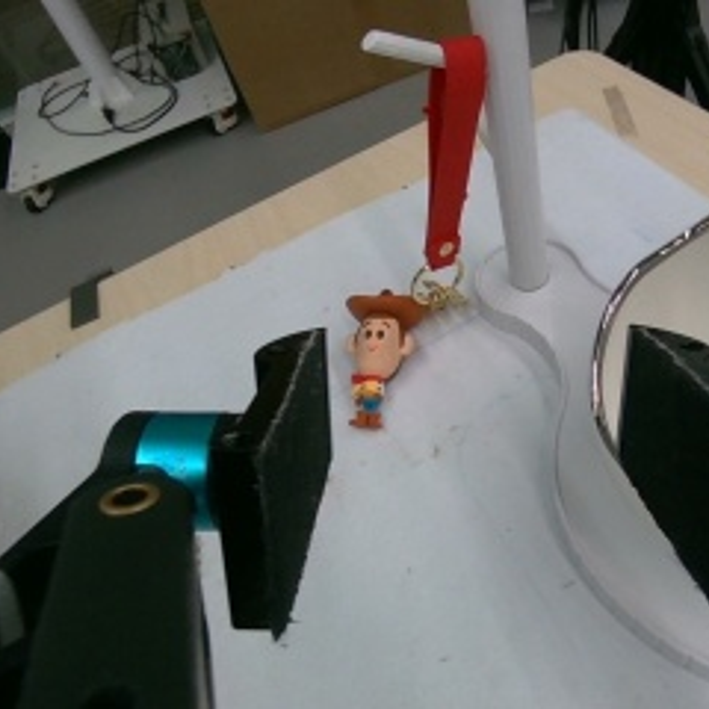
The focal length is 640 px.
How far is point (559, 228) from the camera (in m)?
0.374
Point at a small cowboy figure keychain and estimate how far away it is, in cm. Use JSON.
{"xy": [376, 355], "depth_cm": 32.1}
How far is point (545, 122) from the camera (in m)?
0.447
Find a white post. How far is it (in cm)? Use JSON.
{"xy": [509, 134], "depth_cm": 26.4}
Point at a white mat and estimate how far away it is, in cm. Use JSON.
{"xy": [435, 589], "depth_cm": 26.2}
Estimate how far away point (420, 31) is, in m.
1.739
